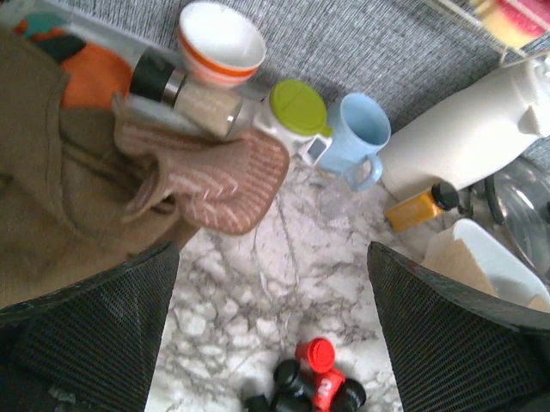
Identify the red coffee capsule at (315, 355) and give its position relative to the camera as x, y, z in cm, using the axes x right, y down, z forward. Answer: (4.5, 16.2, 36.6)
